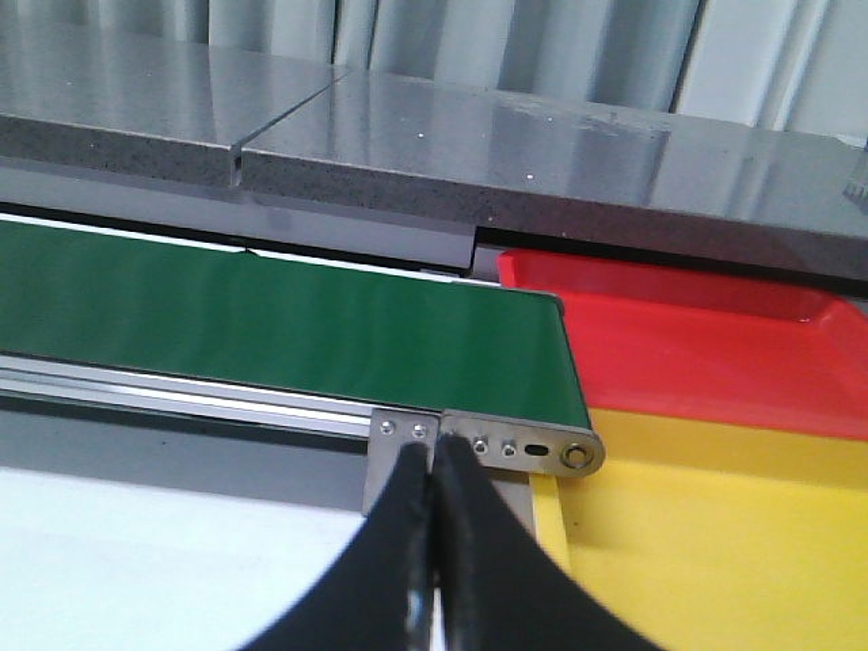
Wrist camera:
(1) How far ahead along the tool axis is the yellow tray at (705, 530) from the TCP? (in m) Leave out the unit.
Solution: 0.205
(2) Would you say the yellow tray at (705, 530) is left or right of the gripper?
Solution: right
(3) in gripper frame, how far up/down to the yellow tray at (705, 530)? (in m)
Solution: down by 0.171
